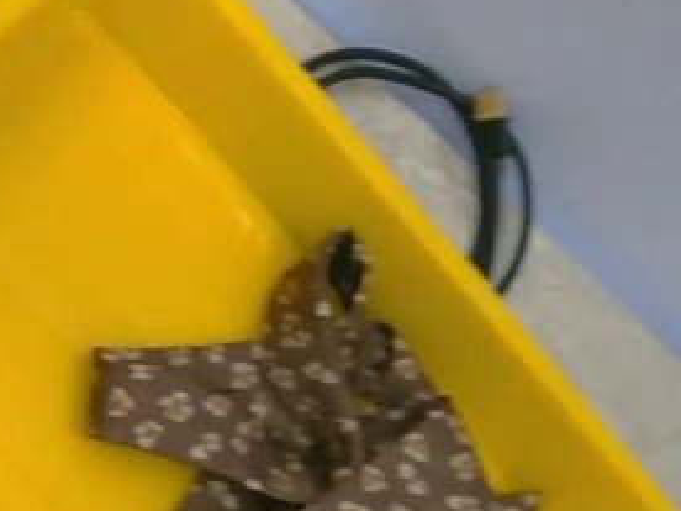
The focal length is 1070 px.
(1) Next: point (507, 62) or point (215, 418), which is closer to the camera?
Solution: The closer one is point (215, 418).
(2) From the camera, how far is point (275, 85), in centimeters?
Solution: Somewhere near 41.9 centimeters.
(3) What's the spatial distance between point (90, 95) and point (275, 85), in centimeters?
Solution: Estimated: 7.8 centimeters.
